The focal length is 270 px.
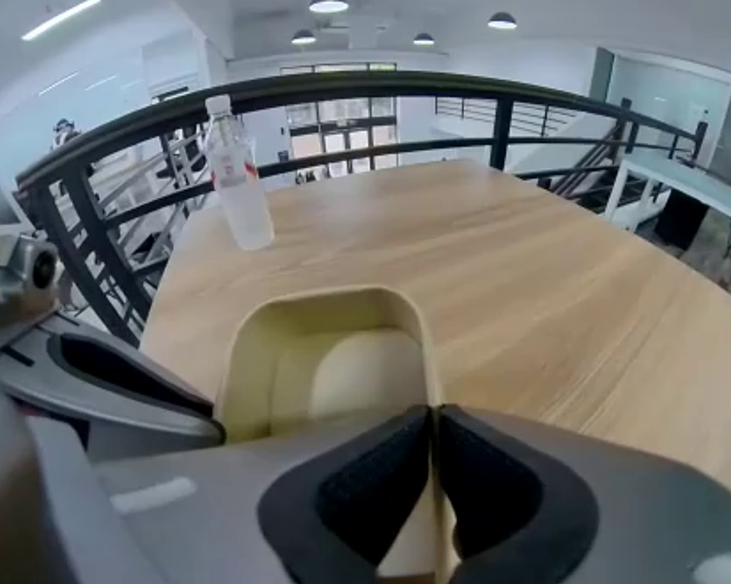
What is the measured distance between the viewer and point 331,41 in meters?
4.415

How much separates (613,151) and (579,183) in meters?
1.184

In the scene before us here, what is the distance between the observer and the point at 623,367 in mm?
173

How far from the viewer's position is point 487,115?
4948mm

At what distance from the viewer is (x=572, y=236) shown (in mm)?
343

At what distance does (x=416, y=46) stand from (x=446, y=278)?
24.620ft

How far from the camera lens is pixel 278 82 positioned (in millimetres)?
549

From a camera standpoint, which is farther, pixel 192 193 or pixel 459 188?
pixel 192 193

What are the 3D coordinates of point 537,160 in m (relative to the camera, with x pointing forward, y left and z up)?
(2.702, -2.133, 1.722)

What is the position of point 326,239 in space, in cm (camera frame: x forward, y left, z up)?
(41.4, 6.1, 7.9)

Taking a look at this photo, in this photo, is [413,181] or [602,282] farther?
[413,181]

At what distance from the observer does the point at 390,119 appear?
21.369 feet

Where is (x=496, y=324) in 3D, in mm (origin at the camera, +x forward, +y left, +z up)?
(246, -130, -35)

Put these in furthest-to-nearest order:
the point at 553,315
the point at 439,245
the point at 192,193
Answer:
the point at 192,193 → the point at 439,245 → the point at 553,315

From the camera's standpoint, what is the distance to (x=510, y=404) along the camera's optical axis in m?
0.183

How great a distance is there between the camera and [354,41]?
436.9 centimetres

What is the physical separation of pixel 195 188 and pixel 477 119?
6.726 meters

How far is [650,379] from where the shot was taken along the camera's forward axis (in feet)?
0.507

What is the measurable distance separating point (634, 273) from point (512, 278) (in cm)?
20.2

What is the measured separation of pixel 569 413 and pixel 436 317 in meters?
0.153

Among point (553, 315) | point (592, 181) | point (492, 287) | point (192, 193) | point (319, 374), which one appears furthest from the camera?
point (592, 181)

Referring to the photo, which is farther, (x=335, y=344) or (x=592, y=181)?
(x=592, y=181)

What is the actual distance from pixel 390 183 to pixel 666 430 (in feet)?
2.055
